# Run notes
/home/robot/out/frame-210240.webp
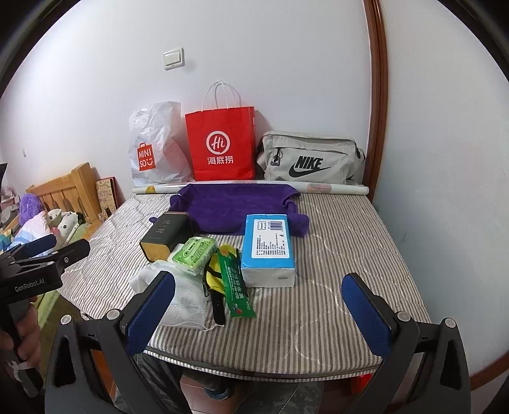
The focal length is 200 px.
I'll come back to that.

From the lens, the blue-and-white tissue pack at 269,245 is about 0.349 m away.
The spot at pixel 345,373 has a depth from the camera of 0.206 m.
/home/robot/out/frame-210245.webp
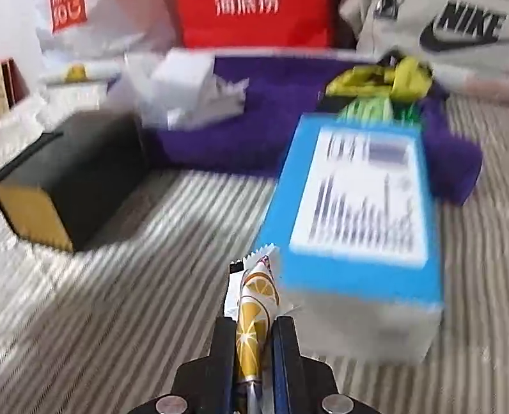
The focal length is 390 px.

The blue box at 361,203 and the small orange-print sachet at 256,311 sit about 0.105 m from each other.
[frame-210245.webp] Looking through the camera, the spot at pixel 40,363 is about 0.205 m away.
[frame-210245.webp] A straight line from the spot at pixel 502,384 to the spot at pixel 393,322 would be 0.085 m long.
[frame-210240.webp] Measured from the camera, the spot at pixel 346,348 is 0.230 m away.
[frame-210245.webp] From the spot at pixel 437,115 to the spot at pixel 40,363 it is 0.367 m.
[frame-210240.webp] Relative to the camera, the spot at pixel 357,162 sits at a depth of 0.674 m.
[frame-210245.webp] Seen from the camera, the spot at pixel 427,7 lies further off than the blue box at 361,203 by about 0.220 m.
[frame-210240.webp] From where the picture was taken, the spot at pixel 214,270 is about 0.328 m away.
